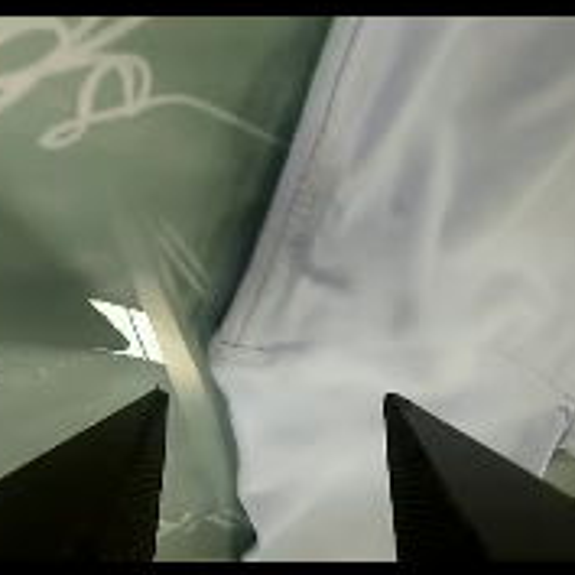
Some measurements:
Q1. So which is further, pixel (563, 436) or pixel (102, 401)? Reply in plain English.
A1. It's pixel (563, 436).

Q2. Which is nearer in depth, pixel (89, 225) or pixel (423, 287)? Reply in plain English.
A2. Pixel (89, 225) is the nearer one.

Q3. Distance of pixel (423, 287) relative to pixel (303, 121)? (in centimetres) Reply in plain English.
A3. It's about 8.2 cm.

Q4. Checking: how far is pixel (303, 121) from my camera right now? (in centimetres) Reply in plain English.
A4. Maybe 16.7 cm.

Q5. Is pixel (180, 375) in front of pixel (255, 180), as seen from the camera?
A5. no

